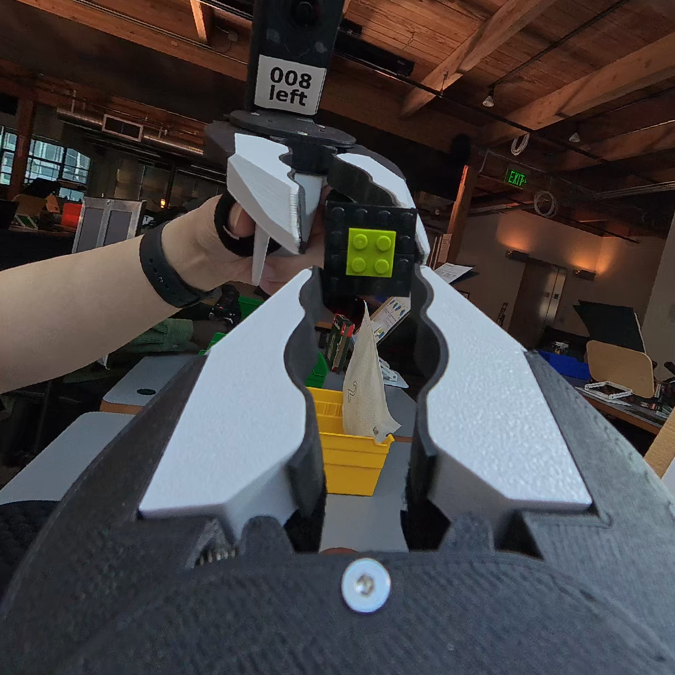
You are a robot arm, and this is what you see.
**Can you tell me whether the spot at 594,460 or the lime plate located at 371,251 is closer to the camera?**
the spot at 594,460

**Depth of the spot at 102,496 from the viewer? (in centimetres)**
approximately 7.1 cm

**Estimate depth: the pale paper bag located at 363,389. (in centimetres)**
approximately 70.0 cm

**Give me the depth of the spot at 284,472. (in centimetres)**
approximately 7.2 cm

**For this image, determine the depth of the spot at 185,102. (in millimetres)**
approximately 4713 mm

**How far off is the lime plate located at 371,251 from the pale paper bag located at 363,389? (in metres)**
approximately 0.575 m

